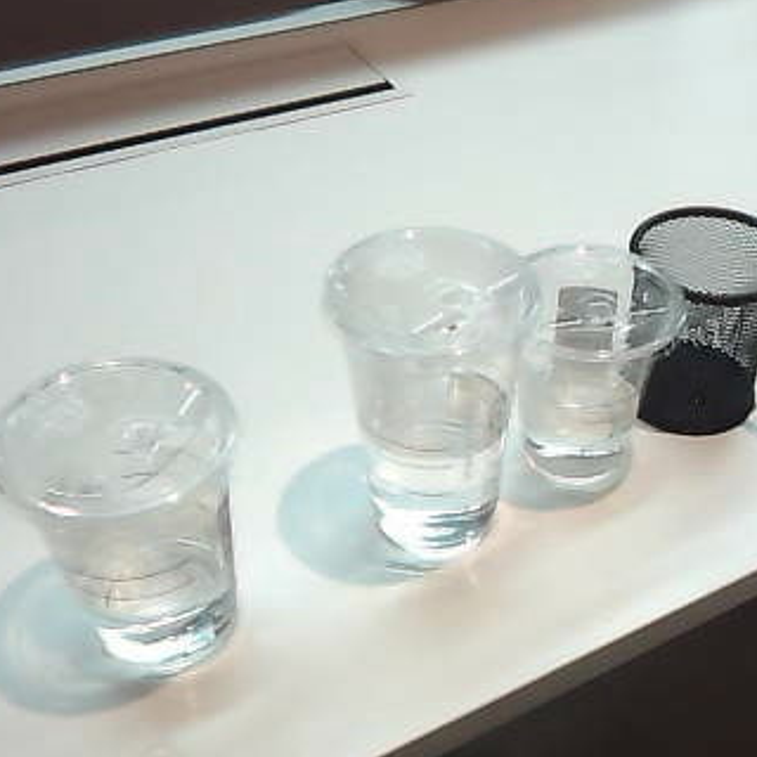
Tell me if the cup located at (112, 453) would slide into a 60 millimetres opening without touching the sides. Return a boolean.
false
